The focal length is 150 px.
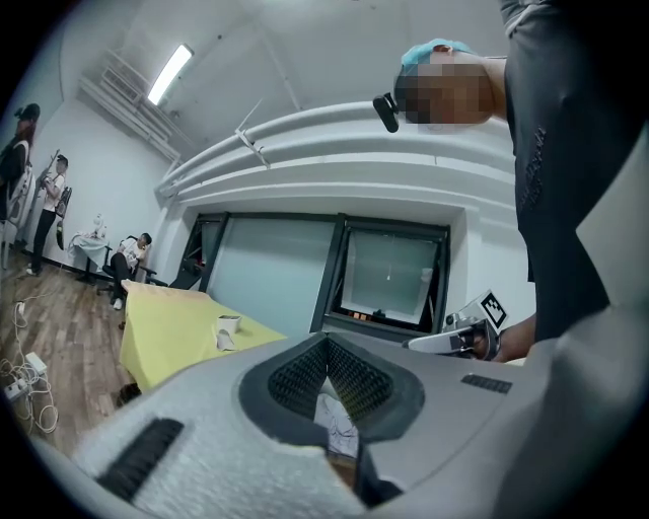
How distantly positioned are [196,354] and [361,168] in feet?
4.68

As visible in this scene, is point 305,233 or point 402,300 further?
point 305,233

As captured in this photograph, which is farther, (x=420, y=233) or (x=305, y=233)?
(x=305, y=233)

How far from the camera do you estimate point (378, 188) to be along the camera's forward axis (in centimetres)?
103.5

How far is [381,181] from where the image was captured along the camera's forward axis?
1085 millimetres

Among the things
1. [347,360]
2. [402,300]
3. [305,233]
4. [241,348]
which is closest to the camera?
[347,360]

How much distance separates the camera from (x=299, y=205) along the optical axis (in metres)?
1.40

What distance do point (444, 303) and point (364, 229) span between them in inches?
33.95

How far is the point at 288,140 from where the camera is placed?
3.383ft

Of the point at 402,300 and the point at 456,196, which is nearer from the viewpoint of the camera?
the point at 456,196

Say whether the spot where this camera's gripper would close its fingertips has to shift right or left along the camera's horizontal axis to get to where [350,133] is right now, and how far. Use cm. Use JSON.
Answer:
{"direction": "right", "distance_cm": 15.6}

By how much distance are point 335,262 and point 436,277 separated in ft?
2.82

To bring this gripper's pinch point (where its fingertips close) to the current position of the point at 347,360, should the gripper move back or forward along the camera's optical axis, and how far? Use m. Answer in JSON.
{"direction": "back", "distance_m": 0.030}

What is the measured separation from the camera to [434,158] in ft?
2.55

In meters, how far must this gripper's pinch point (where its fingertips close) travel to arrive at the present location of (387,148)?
1.08

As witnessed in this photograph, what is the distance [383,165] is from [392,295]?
1094 mm

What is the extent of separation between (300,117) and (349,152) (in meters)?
0.39

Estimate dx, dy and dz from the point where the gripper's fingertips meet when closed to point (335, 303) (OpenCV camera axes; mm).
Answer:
(83, 349, 1206)

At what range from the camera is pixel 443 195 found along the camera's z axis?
874 millimetres

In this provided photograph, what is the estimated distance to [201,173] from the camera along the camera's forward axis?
55.56 inches

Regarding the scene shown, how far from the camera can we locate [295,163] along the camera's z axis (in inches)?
46.29

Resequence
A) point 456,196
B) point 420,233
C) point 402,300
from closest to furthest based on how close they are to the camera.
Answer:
point 456,196 → point 420,233 → point 402,300

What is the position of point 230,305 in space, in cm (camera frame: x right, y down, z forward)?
(-112.4, 57.0, 162.0)

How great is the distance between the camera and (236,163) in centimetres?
120.4

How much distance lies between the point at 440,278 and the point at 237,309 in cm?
200.6

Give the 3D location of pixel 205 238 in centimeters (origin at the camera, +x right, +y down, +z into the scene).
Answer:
(-205.6, -33.4, 223.8)

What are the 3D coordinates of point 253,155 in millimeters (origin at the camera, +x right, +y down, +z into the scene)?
(-611, -875, 1092)
